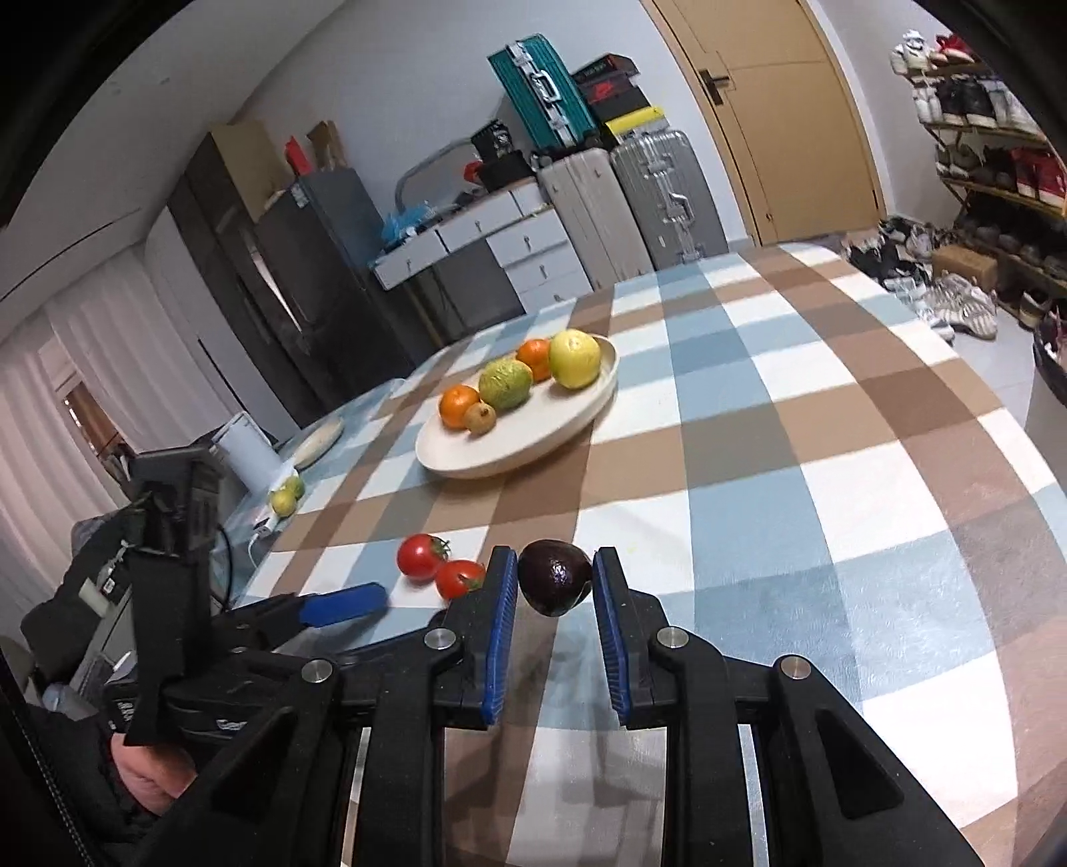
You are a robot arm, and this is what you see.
Prompt: Should a rope on the cream plate @ column 317, row 443 be pulled leftwards to centre it in the frame?
Options: yes | no
Response: no

Prompt: Suppose a depth sensor's output is colored so far things are bright and near things are dark. Which of the dark fruit @ column 553, row 570 or the smooth yellow-green fruit @ column 572, row 350 shows up darker?
Options: the dark fruit | the smooth yellow-green fruit
Response: the dark fruit

Prompt: Suppose a haze effect is added that grows stronger toward the bottom of the picture; which of the dark fruit @ column 553, row 570 or the smooth yellow-green fruit @ column 572, row 350 looks hazier?
Options: the dark fruit | the smooth yellow-green fruit
Response: the dark fruit

